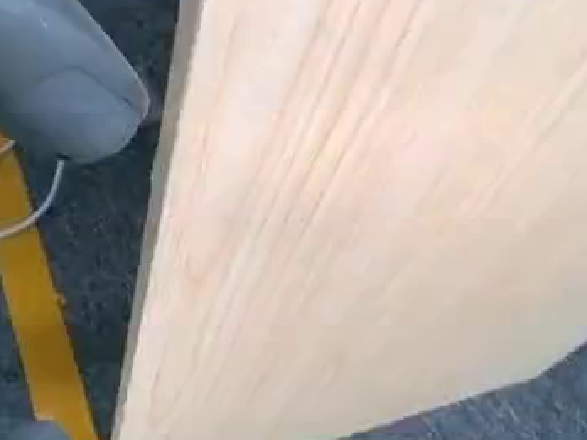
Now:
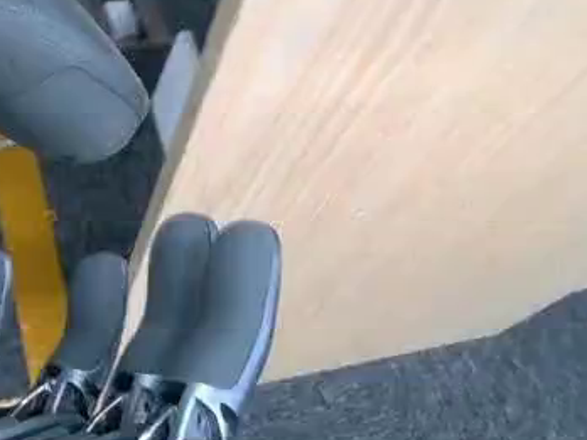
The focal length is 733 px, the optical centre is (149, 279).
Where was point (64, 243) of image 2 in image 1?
[75, 326]
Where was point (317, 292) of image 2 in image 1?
[332, 355]
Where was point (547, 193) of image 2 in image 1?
[558, 229]
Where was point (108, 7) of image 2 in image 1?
hidden
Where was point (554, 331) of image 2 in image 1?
out of view
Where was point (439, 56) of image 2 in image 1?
[412, 102]
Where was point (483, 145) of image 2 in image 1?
[478, 188]
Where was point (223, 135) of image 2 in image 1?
[197, 206]
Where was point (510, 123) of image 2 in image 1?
[503, 163]
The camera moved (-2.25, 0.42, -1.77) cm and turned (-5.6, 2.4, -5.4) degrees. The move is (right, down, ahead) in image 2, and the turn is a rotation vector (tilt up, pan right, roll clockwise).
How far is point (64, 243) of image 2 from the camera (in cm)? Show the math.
Match in image 1: (75, 326)
Lens distortion: small
Corrected for the turn = (75, 326) rotated by (5.6, -2.4, 5.4) degrees = (43, 246)
Parallax in x = 43 - 64 = -21 px
Pixels from centre = 43 - 149 = -106 px
Depth = (focal length · move right - pixels from centre · move ahead) / parallax = (733 · (-2.25) - (-106) · (-1.77)) / (-21) = (-1649.25 - 187.62) / (-21) = -1836.87 / (-21) = 87.5 cm
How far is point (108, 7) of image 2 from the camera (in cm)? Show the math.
Match in image 1: hidden, so can't triangulate
Depth ≈ 102.4 cm
